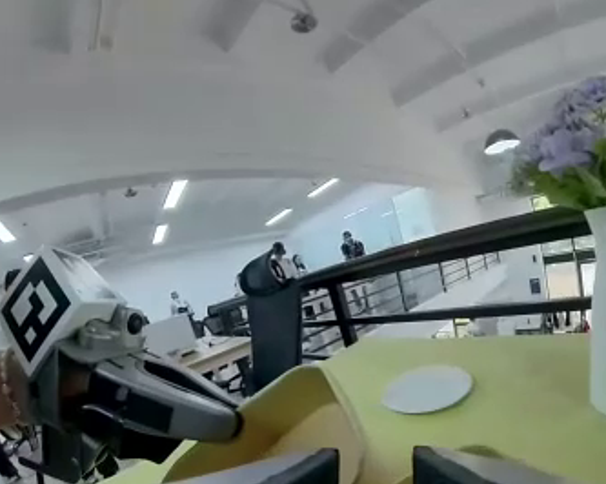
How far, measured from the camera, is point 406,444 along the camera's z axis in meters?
0.254

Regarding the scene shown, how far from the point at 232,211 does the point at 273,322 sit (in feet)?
14.760

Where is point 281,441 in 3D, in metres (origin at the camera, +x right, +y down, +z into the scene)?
(-0.024, 0.148, 0.176)

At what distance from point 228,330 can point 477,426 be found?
2228mm

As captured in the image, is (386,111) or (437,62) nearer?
(437,62)

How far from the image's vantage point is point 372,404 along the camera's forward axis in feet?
1.249

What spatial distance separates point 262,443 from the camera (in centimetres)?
17.7

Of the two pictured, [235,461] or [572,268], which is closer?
[235,461]

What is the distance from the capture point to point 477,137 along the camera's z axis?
15.108ft

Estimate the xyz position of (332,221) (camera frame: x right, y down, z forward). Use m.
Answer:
(0.577, -0.433, 5.667)

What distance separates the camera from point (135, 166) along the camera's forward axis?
2272mm

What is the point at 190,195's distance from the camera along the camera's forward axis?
15.215ft

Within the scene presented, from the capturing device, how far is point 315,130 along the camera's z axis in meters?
3.436

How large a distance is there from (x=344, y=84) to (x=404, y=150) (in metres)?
1.375

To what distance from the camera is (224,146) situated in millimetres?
2755

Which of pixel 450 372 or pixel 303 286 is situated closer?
pixel 450 372

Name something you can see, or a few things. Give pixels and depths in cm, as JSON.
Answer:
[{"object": "plate", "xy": [430, 388], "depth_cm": 35.9}, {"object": "held container", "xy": [288, 417], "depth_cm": 17.6}]

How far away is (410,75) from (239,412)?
15.909 ft
